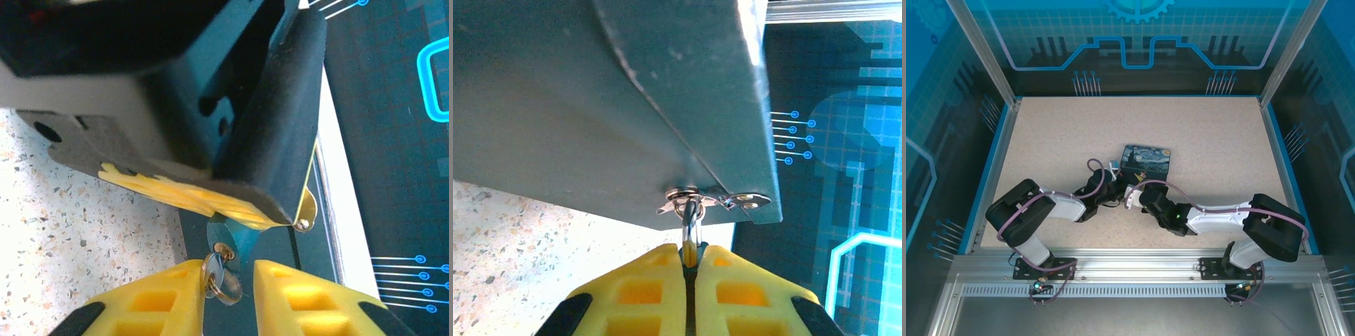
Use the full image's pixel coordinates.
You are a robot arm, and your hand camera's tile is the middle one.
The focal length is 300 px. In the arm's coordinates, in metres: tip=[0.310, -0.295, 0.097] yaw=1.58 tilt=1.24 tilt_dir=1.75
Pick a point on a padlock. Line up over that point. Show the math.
Padlock: pixel (690, 232)
Where the gripper would land: (498, 215)
Offset right in the picture ≈ -0.003 m
Offset up in the picture ≈ 0.013 m (measured in the arm's xy plane; from this camera angle, the point appears below the landing spot)
Picture right, in the arm's axes = (cos(yaw), sin(yaw)) = (cos(1.58), sin(1.58)) = (-0.009, 1.000)
Picture up, in the arm's axes = (-sin(yaw), cos(yaw)) = (-1.000, -0.009)
Move = offset right · picture right + offset up · picture up = -0.003 · (-0.009, 1.000) + 0.013 · (-1.000, -0.009) = (-0.013, -0.003) m
New position = tip + move = (0.310, -0.295) + (-0.013, -0.003) = (0.297, -0.298) m
Distance to move = √((-0.013)² + (-0.003)²) = 0.013 m
Lined up before the move (within 0.02 m)? 0.013 < 0.02, so yes
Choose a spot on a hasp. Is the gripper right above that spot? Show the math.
Hasp: pixel (694, 196)
Where the gripper would land: (498, 215)
Offset right in the picture ≈ 0.008 m
Offset up in the picture ≈ 0.019 m
Picture right, in the arm's axes = (cos(yaw), sin(yaw)) = (cos(1.58), sin(1.58)) = (-0.009, 1.000)
Picture up, in the arm's axes = (-sin(yaw), cos(yaw)) = (-1.000, -0.009)
Move = offset right · picture right + offset up · picture up = 0.008 · (-0.009, 1.000) + 0.019 · (-1.000, -0.009) = (-0.019, 0.008) m
New position = tip + move = (0.310, -0.295) + (-0.019, 0.008) = (0.291, -0.287) m
Distance to move = √((-0.019)² + 0.008²) = 0.021 m
Lined up (within 0.02 m)? 0.021 ≥ 0.02, so no
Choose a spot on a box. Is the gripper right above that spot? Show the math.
Box: pixel (596, 87)
Where the gripper would land: (498, 215)
Offset right in the picture ≈ -0.031 m (measured in the arm's xy plane; from this camera angle, the point appears right of the landing spot)
Offset up in the picture ≈ 0.056 m
Picture right, in the arm's axes = (cos(yaw), sin(yaw)) = (cos(1.58), sin(1.58)) = (-0.009, 1.000)
Picture up, in the arm's axes = (-sin(yaw), cos(yaw)) = (-1.000, -0.009)
Move = offset right · picture right + offset up · picture up = -0.031 · (-0.009, 1.000) + 0.056 · (-1.000, -0.009) = (-0.056, -0.032) m
New position = tip + move = (0.310, -0.295) + (-0.056, -0.032) = (0.254, -0.327) m
Distance to move = √((-0.056)² + (-0.032)²) = 0.064 m
Lined up (within 0.02 m)? 0.064 ≥ 0.02, so no
